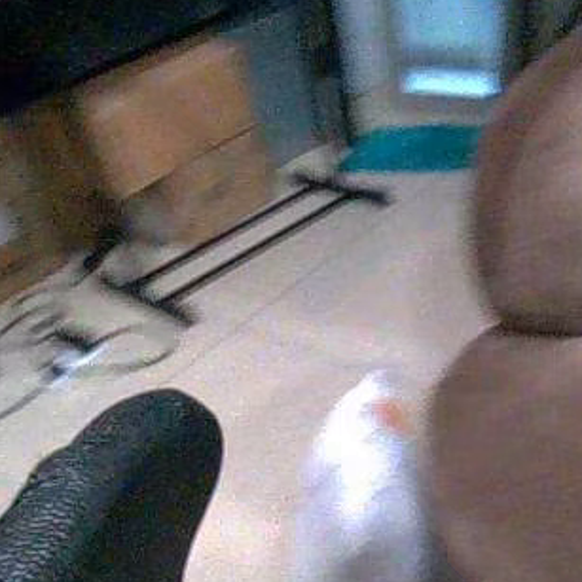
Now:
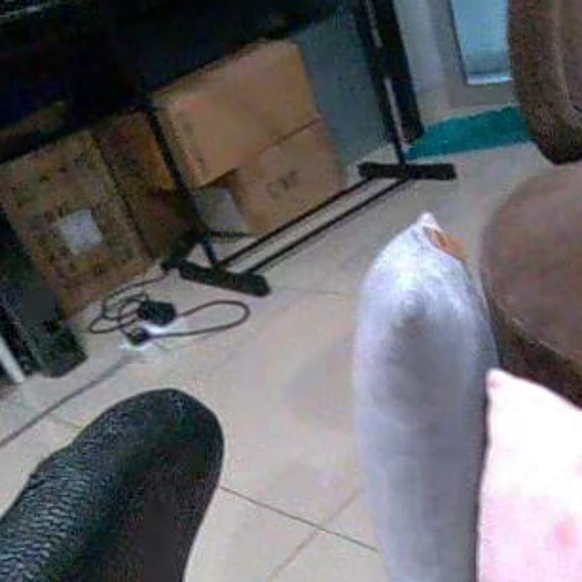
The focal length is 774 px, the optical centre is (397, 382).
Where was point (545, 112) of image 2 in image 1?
[496, 293]
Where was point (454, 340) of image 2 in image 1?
[393, 558]
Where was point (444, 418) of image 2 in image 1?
out of view
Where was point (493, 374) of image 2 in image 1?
out of view
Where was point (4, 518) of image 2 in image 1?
on the gripper
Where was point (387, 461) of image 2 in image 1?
out of view
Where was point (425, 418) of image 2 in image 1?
out of view
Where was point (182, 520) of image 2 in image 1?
on the gripper
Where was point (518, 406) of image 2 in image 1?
out of view
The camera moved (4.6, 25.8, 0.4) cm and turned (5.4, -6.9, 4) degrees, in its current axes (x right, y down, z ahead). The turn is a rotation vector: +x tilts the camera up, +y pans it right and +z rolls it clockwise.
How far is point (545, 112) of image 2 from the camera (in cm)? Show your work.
In image 1: (496, 293)
Lens distortion: small
With the camera's turn undone = (496, 293) rotated by (-5.4, 6.9, -4) degrees = (588, 355)
Shift in y = 355 - 112 = 243 px
Pixels from centre = 355 - 382 = -27 px
Depth = (focal length * move down - pixels from centre * move ahead) / shift = (774 * 25.8 - (-27) * 0.4) / 243 = (19969.2 - (-10.8)) / 243 = 19980 / 243 = 82.2 cm
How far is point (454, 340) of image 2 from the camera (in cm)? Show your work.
In image 1: (393, 558)
Lens distortion: small
With the camera's turn undone = (393, 558) rotated by (-5.4, 6.9, -4) degrees = (503, 635)
Shift in y = 635 - 340 = 295 px
Pixels from centre = 635 - 382 = 253 px
Depth = (focal length * move down - pixels from centre * move ahead) / shift = (774 * 25.8 - 253 * 0.4) / 295 = (19969.2 - 101.2) / 295 = 19868 / 295 = 67.3 cm
